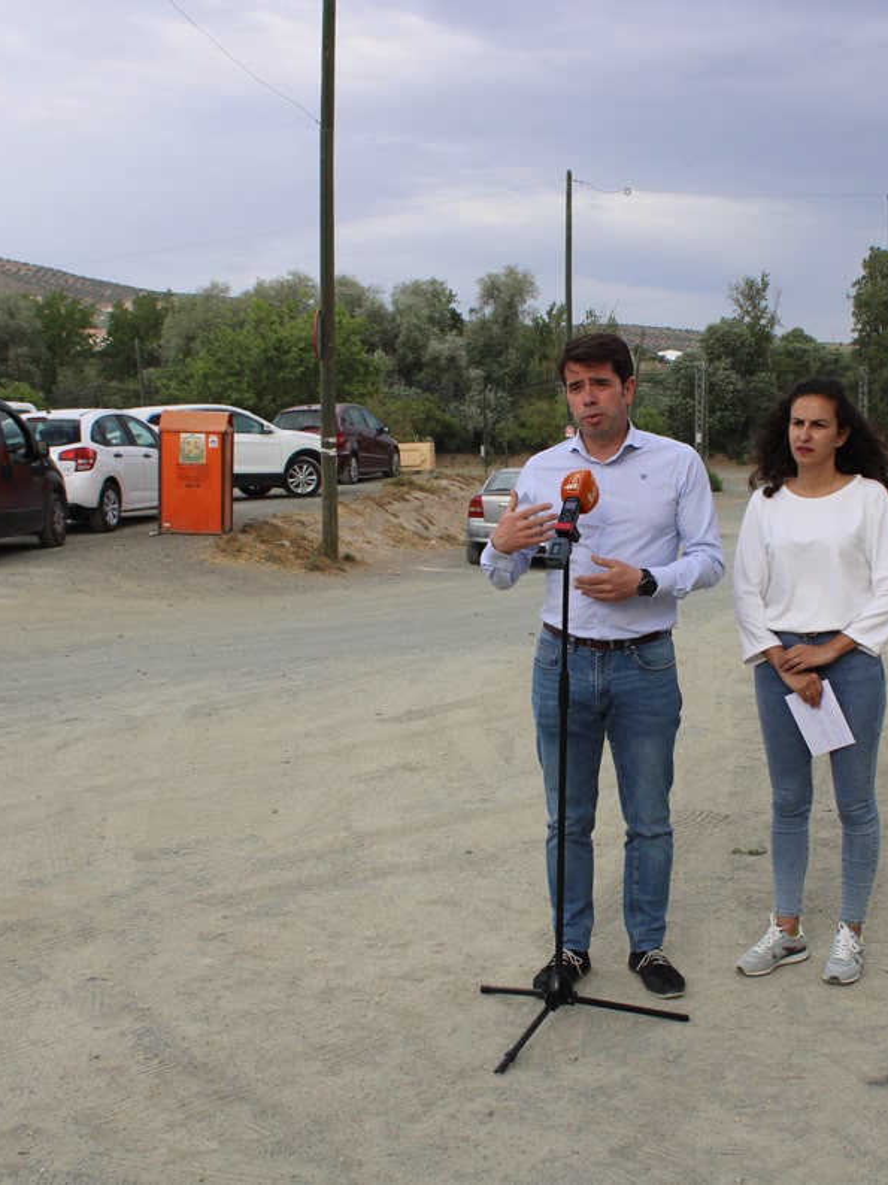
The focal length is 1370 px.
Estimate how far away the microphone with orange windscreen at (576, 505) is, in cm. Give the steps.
Edges: (583, 468), (574, 541)
True span ≈ 20.4 cm
Span in the image = √((583 − 574)² + (541 − 468)²) = 74 px
Distance = focal length × true span / span in the image = 1370 × 20.4 / 74 = 377.7 cm
